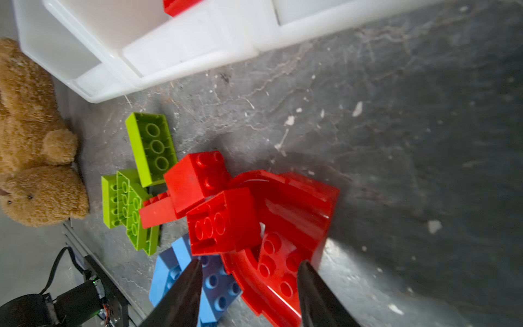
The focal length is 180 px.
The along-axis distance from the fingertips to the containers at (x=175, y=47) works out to 6.6cm.
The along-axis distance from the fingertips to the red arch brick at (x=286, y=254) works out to 0.9cm.
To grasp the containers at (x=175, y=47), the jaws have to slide left.
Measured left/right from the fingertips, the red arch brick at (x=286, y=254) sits 1.8cm right.
